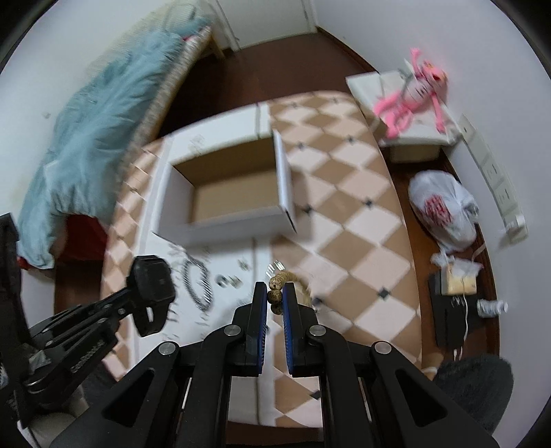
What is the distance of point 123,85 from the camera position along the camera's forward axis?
1.752 feet

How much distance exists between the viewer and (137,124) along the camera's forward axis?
54.0cm

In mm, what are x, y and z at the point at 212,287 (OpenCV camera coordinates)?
(-86, 74, 281)

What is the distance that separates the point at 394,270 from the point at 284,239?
5.80 inches

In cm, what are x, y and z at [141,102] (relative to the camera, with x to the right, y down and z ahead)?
(-46.6, -46.7, 53.2)

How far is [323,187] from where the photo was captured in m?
0.29

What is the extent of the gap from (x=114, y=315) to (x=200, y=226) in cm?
14.6

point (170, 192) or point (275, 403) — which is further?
point (170, 192)

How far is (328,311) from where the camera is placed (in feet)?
0.77

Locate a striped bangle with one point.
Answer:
[196, 283]

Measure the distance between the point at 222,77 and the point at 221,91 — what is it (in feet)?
0.91

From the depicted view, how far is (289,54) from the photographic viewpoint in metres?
1.30

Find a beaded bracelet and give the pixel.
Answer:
(277, 293)

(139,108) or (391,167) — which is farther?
(391,167)

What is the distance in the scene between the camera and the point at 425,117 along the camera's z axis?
21.97 inches

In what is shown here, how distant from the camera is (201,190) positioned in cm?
34.7

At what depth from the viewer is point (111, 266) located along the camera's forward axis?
0.35 meters

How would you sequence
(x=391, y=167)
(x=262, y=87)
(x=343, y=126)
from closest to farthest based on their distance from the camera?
(x=343, y=126)
(x=391, y=167)
(x=262, y=87)

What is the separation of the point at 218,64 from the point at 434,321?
8.075 ft
